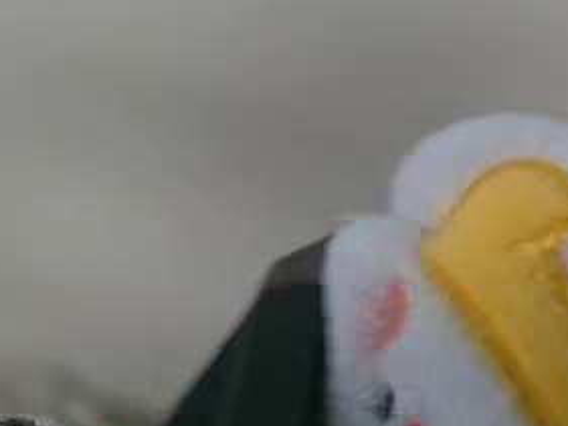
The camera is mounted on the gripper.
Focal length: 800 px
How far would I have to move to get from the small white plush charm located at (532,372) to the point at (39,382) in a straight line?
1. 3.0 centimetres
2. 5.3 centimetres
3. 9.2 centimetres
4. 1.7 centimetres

3. 9.2 centimetres

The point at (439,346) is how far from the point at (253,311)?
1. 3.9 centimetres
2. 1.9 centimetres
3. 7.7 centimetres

2. 1.9 centimetres

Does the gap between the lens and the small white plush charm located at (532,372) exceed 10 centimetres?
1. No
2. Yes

1. No

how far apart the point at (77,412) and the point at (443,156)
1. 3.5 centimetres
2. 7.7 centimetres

2. 7.7 centimetres

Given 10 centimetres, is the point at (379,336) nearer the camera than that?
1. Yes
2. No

1. Yes

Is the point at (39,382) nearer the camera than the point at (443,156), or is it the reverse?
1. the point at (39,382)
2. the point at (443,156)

2. the point at (443,156)

